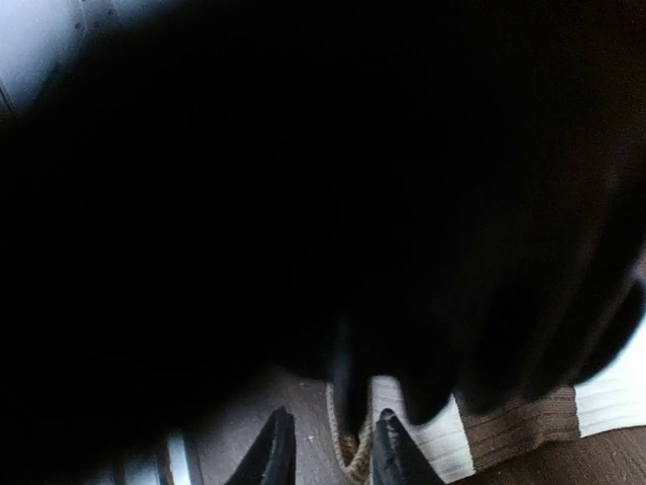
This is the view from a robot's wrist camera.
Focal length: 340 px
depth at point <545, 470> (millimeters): 100
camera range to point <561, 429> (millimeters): 110
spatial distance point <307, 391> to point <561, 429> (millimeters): 121
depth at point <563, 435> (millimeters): 108
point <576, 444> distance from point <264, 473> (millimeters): 135
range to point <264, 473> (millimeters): 61
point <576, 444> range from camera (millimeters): 103
